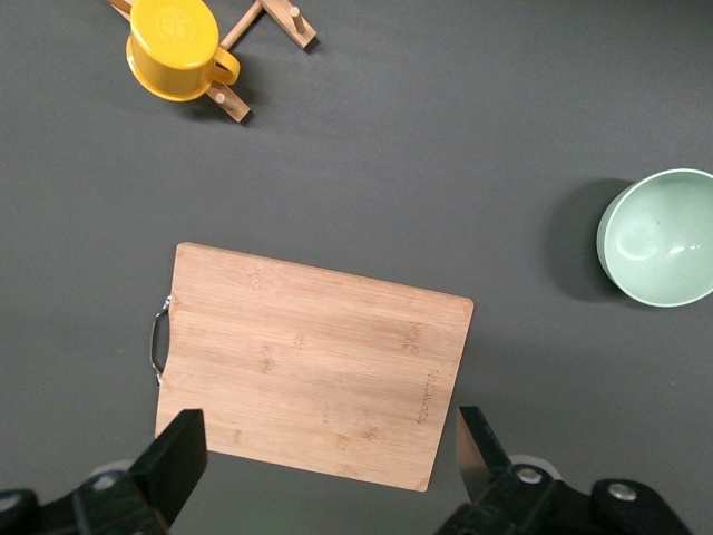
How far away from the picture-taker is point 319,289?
0.479 metres

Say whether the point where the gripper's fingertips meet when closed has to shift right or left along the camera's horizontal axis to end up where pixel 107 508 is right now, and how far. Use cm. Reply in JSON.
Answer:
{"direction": "left", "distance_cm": 4.5}

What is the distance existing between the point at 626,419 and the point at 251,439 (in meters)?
0.447

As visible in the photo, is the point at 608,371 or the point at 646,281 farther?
the point at 608,371

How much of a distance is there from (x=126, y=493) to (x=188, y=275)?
404 millimetres

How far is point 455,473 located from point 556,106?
1.430ft

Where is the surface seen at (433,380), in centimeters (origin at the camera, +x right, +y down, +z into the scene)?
(8.5, 12.4, 49.4)

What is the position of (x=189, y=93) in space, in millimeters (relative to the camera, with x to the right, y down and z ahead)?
(-161, -170, 408)

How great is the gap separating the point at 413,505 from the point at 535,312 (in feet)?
0.919

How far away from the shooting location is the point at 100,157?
0.471m

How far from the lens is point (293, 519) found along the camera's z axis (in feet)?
1.765

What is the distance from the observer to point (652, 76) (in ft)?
1.467

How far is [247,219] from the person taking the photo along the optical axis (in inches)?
18.86

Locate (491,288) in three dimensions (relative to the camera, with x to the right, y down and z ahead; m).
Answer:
(0.149, 0.018, 0.486)

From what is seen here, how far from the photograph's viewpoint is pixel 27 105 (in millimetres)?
464

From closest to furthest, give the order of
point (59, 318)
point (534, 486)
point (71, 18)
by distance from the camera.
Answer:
1. point (534, 486)
2. point (71, 18)
3. point (59, 318)

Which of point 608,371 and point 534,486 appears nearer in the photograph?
point 534,486

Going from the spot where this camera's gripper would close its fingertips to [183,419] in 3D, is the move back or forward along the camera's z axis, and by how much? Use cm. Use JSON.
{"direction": "back", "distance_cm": 2.5}

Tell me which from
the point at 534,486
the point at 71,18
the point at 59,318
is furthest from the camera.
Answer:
the point at 59,318

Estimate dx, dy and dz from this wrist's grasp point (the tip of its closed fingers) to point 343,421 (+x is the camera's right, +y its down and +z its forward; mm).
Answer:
(-9, 114, 343)

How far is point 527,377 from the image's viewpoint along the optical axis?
50.2cm

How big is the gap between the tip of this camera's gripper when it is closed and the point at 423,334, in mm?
330

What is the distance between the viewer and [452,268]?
483 millimetres

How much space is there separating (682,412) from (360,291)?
0.408 metres

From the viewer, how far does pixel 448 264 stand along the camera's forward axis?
483 millimetres

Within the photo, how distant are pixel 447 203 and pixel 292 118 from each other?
19.0 cm
